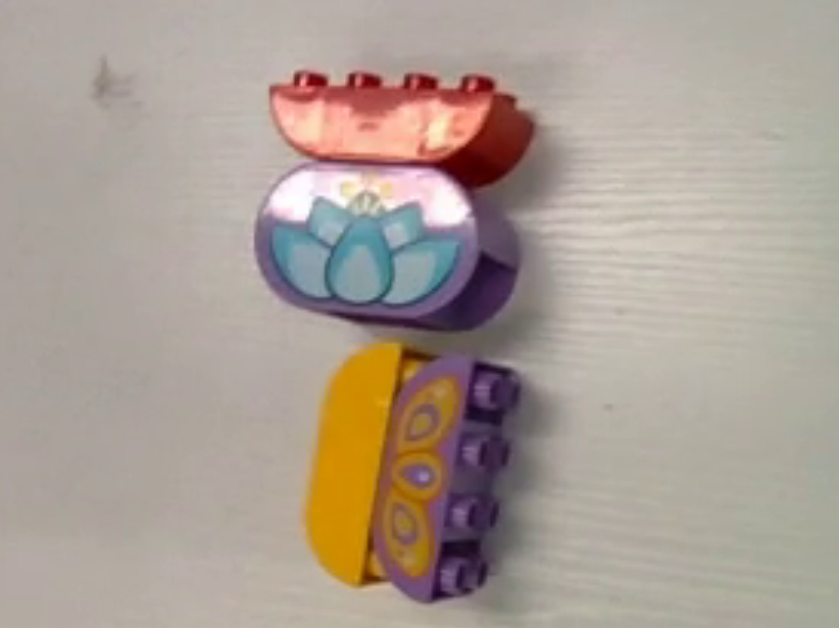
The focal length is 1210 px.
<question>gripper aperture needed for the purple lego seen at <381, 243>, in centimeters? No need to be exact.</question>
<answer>roughly 4 cm</answer>
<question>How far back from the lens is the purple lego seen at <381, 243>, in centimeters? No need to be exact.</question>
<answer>roughly 30 cm</answer>
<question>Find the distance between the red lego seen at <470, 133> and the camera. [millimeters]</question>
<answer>roughly 297 mm</answer>
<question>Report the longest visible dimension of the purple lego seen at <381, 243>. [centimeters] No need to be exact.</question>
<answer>roughly 7 cm</answer>
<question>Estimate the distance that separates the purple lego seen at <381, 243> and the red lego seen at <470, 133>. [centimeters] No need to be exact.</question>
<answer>roughly 4 cm</answer>
